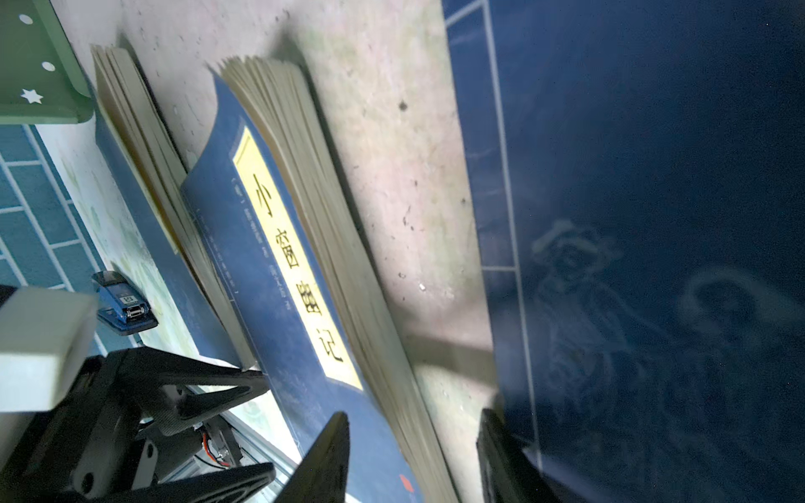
1. Lateral offset direction of the yellow label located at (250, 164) relative to the TCP: left or right?
Left
2. Is the separation between the blue stapler and the tool tip below 30 centimetres? Yes or no?
No
3. i need the depth for the yellow label
About 9.5 centimetres
